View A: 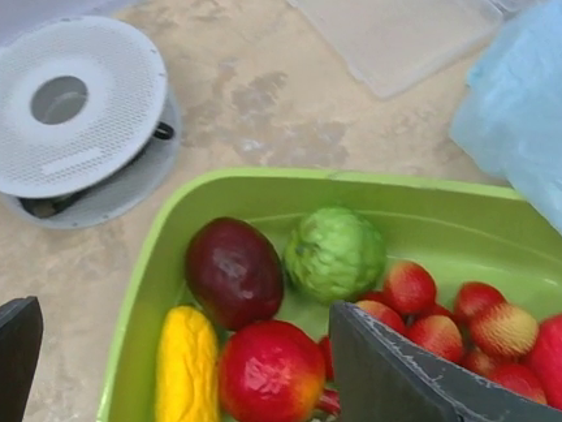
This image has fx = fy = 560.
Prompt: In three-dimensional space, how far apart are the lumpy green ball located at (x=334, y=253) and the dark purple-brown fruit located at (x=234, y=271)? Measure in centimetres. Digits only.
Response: 7.1

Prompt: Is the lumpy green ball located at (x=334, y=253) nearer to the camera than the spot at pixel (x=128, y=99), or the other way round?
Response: lumpy green ball located at (x=334, y=253)

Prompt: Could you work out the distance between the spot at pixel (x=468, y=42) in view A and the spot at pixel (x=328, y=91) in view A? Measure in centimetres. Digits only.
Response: 14.3

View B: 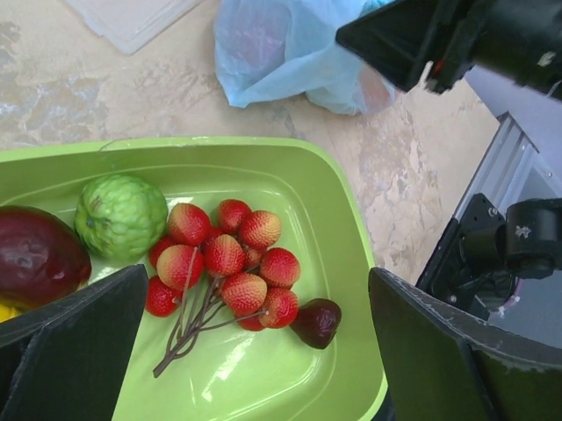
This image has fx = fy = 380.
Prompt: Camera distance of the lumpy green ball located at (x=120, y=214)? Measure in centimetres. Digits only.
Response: 28.8

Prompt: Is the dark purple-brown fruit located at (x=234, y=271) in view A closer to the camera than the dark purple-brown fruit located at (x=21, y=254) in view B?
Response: no

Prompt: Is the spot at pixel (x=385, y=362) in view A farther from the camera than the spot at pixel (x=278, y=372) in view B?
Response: no

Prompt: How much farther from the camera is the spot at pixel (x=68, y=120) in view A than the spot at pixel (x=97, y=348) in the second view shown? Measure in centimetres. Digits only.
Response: 37.2

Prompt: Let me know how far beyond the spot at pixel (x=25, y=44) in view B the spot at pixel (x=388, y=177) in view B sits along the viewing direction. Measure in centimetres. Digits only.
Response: 17.0

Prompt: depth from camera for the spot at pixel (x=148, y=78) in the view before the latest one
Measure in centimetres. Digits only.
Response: 48.5

